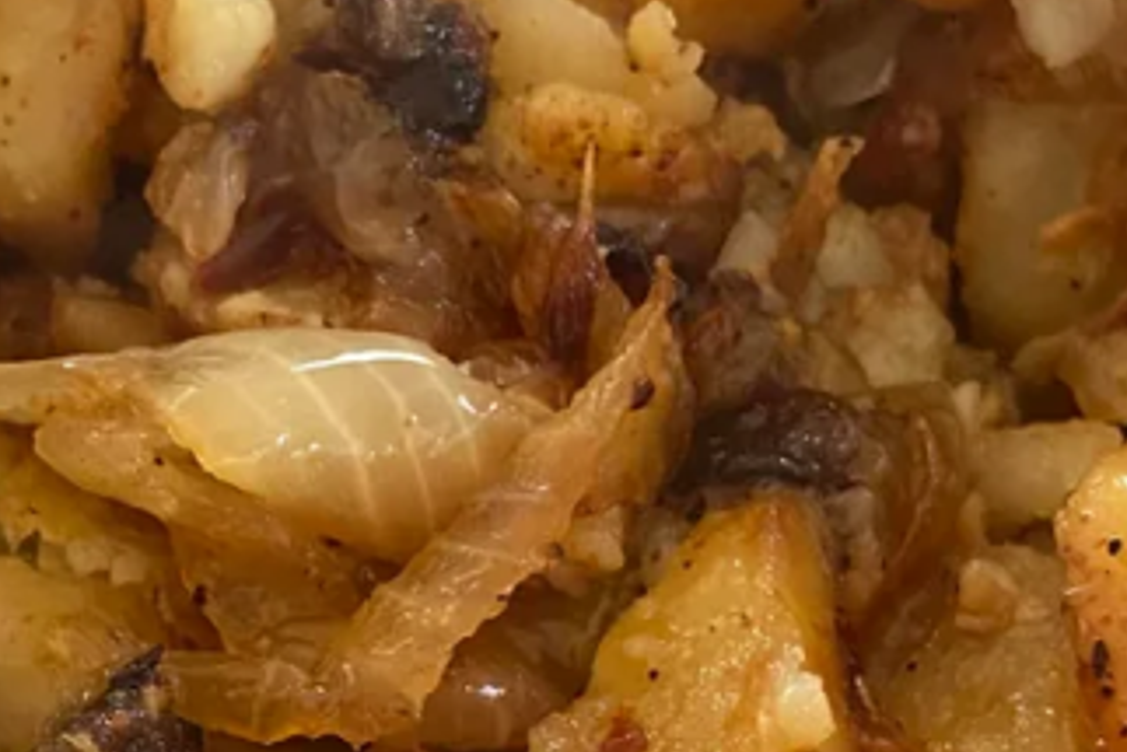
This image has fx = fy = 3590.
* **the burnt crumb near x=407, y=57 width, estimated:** 0.8 centimeters
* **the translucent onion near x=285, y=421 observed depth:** 23.0 centimeters
